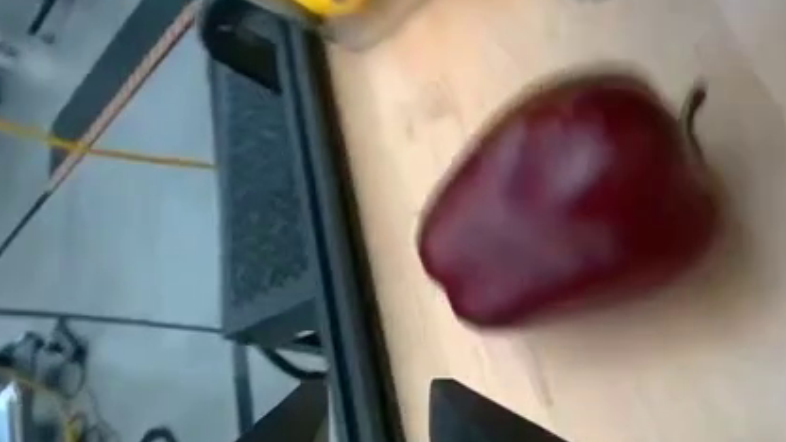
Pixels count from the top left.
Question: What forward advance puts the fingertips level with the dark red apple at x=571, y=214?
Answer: approximately 5.8 cm

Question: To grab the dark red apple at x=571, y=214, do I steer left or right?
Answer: right

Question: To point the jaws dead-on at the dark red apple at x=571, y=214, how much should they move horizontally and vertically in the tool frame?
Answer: right 5.0 cm and up 2.2 cm

